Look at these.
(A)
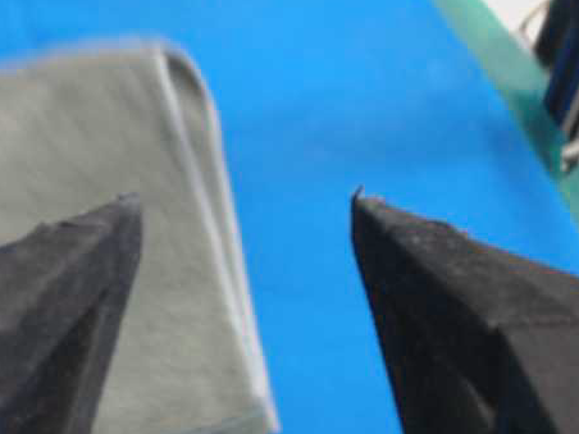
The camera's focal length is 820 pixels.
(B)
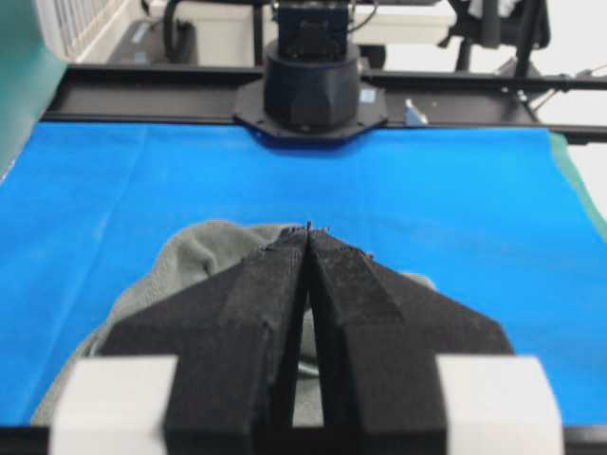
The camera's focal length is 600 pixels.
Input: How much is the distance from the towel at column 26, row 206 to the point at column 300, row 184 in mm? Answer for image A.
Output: 137
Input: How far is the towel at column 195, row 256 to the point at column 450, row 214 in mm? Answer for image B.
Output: 284
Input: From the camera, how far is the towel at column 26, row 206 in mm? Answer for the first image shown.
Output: 390
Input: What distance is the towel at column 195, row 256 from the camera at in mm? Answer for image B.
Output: 525
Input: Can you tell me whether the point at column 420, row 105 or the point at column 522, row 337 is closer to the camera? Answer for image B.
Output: point at column 522, row 337
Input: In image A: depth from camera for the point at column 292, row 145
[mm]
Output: 432
